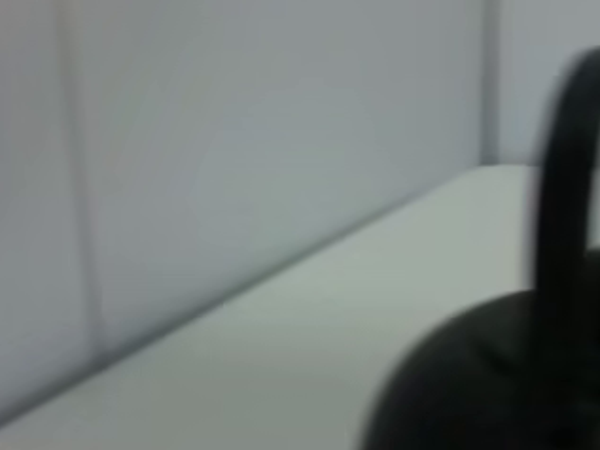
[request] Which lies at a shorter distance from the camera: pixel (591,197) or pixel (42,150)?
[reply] pixel (591,197)
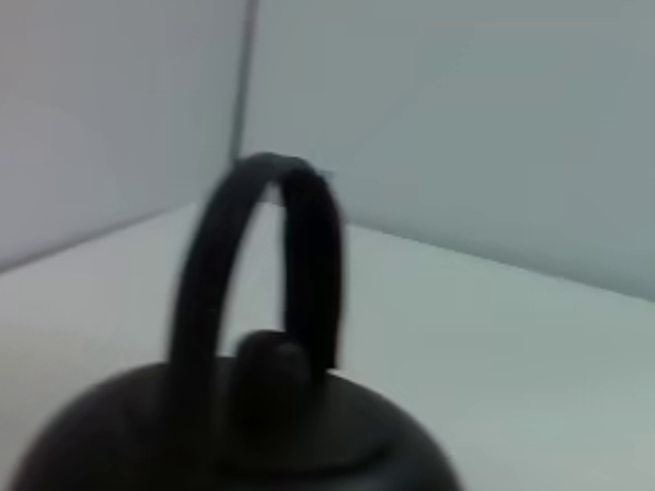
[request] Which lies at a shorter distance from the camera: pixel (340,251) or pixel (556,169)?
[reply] pixel (340,251)
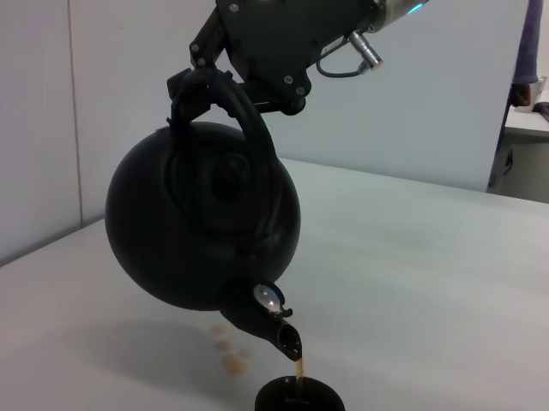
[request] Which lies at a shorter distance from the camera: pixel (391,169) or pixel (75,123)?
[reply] pixel (75,123)
